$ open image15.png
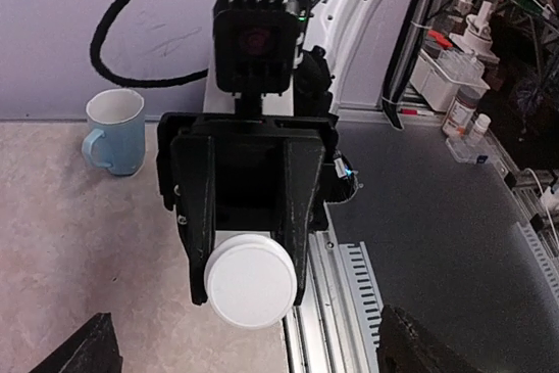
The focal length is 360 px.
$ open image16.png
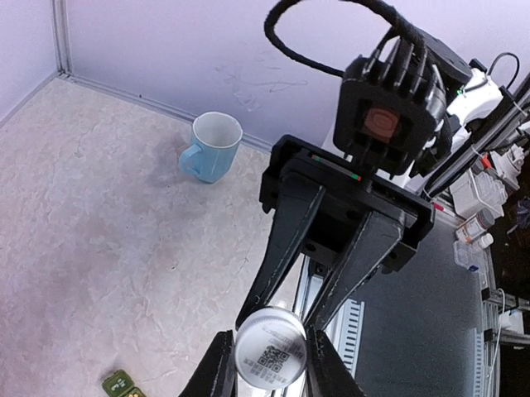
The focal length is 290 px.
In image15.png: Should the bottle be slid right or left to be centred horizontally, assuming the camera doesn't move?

left

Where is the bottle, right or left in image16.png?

right

